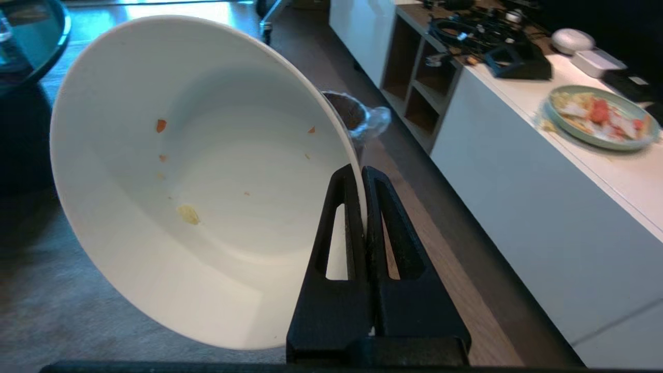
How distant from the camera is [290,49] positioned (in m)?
1.684

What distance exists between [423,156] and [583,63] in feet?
1.671

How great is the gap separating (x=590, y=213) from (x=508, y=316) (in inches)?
14.27

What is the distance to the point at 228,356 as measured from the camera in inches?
28.19

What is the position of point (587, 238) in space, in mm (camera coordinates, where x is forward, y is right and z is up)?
(589, 453, -84)

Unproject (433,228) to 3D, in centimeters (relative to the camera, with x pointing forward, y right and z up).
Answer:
(97.7, 29.6, -11.1)

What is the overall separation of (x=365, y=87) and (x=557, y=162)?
1.006 meters

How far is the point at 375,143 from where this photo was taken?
1.211m

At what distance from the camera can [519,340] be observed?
0.780 metres

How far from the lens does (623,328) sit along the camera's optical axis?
56.3 centimetres

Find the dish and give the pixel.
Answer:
(207,181)

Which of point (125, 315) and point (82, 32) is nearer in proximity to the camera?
point (125, 315)

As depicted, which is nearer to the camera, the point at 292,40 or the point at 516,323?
the point at 516,323

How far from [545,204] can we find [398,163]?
21.34 inches

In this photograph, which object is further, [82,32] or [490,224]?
[82,32]

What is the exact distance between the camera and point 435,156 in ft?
3.253

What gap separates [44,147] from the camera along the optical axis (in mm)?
899

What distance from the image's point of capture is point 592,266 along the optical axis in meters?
0.590
